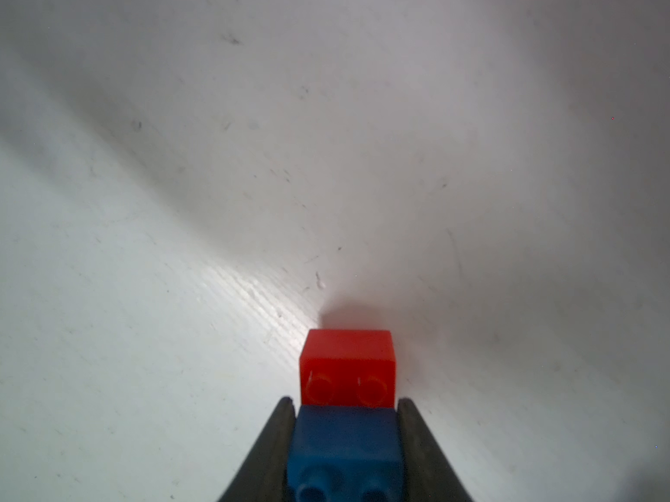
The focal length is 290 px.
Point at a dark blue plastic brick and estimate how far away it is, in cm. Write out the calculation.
Pixel: (346, 453)
Endpoints: (288, 458), (401, 458)
Size in the image = 401 - 288 = 113 px
True size ≈ 2.7 cm
Depth = focal length · true size / size in the image = 290 · 2.7 / 113 = 6.9 cm
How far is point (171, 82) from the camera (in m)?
0.102
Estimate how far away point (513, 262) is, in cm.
10.3
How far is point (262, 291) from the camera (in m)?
0.116
